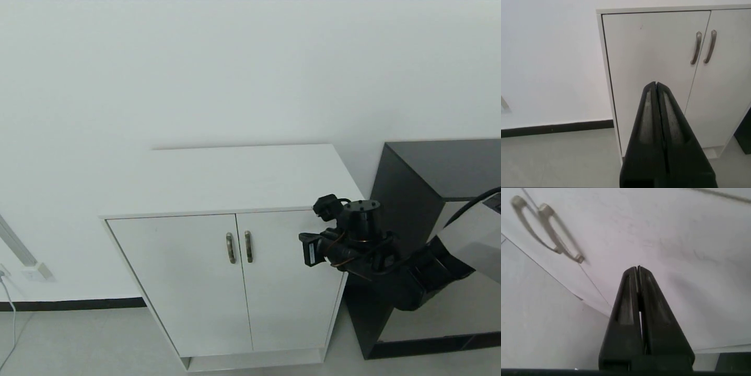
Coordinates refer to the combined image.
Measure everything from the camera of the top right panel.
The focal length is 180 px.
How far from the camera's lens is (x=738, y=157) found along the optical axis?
882 millimetres

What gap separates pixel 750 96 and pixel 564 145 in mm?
891

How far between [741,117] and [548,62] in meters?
0.786

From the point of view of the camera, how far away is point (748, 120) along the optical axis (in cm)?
82.7

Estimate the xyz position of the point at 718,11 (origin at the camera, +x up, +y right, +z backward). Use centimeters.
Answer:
(18.0, 20.2, -38.2)

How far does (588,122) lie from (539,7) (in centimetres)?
58.0

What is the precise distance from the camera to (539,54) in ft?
2.407

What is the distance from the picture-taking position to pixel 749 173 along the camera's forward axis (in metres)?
0.830

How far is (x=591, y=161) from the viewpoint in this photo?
919mm

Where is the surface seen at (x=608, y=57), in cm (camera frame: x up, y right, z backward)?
(8.5, -3.9, -42.9)

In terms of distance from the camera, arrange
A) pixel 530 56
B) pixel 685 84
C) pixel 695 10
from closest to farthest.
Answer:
pixel 695 10
pixel 685 84
pixel 530 56

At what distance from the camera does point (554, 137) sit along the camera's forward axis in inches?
40.23

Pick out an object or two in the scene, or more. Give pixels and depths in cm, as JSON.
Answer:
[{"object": "cabinet", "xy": [653, 44], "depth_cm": 41.9}]

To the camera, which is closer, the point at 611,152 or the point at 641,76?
the point at 641,76

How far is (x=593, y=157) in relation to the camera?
3.049ft

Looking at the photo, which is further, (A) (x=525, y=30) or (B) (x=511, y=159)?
(B) (x=511, y=159)

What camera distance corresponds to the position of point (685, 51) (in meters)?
0.442

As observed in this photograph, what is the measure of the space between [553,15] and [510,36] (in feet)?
0.592
